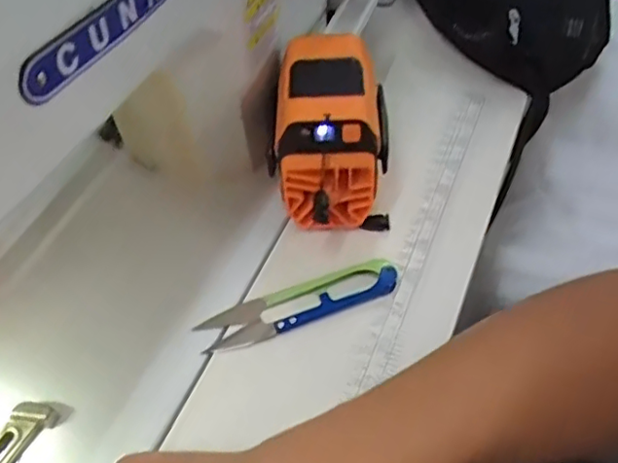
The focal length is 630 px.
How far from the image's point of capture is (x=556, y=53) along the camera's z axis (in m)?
0.489

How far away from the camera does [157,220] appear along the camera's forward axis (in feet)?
1.378

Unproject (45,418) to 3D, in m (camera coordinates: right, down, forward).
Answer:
(-0.138, 0.098, 0.329)

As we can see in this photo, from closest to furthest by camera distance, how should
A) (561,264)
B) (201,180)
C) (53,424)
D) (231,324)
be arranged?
(53,424) → (231,324) → (201,180) → (561,264)

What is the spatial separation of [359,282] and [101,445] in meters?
0.168

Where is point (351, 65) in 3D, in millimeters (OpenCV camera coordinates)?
(26, -100, 379)

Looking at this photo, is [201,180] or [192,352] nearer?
[192,352]

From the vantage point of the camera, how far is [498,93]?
481 millimetres

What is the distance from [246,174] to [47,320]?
155 millimetres

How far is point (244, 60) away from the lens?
1.202ft

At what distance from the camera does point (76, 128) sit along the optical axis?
361 mm

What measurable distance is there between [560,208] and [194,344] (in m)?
0.308

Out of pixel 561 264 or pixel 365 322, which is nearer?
pixel 365 322

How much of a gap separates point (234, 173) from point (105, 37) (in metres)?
0.183

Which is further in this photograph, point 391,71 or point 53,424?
point 391,71

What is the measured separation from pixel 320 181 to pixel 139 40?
0.410 ft

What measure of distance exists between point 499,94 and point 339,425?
308mm

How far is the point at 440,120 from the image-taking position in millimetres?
458

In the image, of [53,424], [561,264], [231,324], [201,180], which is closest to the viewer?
[53,424]

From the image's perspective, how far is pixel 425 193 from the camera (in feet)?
1.403

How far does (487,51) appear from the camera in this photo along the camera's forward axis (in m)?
0.496

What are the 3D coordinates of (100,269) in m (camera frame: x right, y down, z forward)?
(-0.134, 0.025, 0.404)

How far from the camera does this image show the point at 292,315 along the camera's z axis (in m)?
0.364
